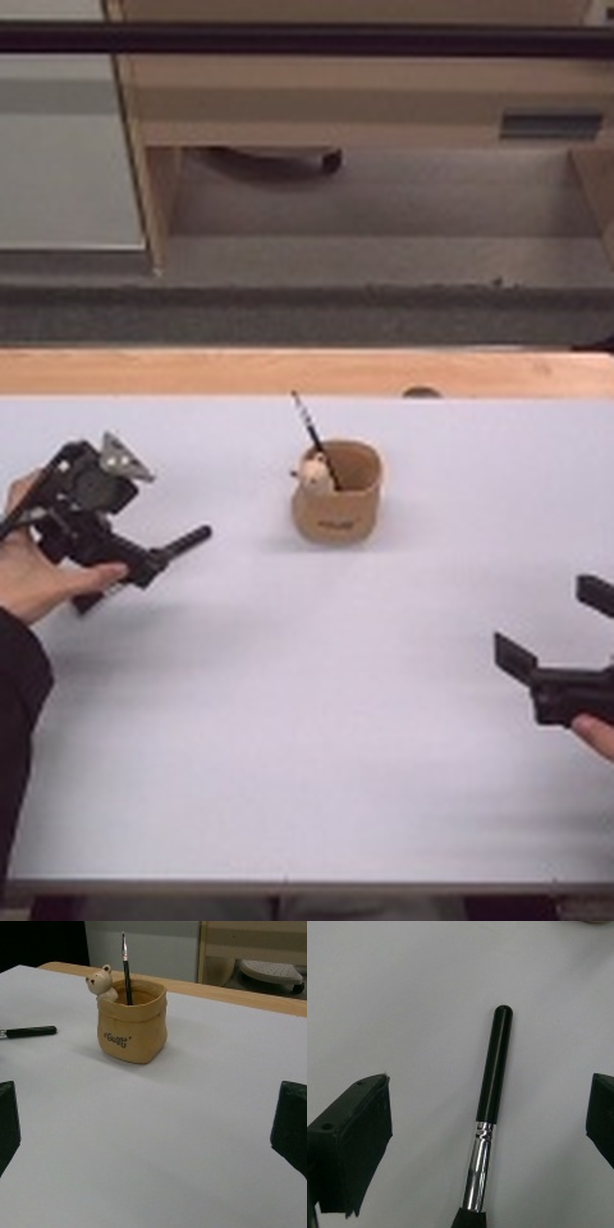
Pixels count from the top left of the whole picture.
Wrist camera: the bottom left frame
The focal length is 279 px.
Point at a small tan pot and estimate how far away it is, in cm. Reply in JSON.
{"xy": [133, 1021], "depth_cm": 29.1}
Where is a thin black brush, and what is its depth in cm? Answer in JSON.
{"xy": [125, 963], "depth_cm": 33.0}
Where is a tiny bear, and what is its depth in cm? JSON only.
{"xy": [100, 984], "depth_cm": 29.0}
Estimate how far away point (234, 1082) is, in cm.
28.9
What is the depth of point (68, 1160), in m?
0.238
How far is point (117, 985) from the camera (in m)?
0.330
